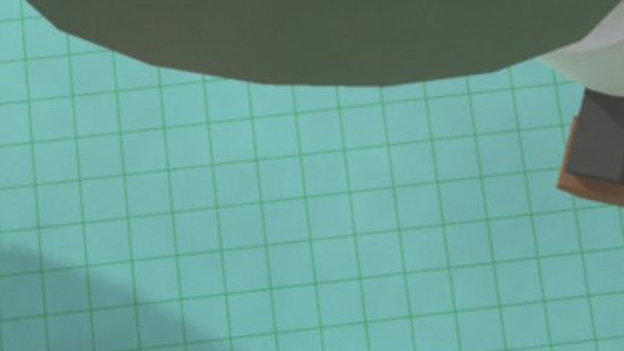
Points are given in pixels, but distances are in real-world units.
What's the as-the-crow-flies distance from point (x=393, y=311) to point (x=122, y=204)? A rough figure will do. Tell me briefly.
0.10m or so.
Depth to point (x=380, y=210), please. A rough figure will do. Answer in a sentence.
It's 0.61m away.
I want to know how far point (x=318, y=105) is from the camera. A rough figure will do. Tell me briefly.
About 0.62m.
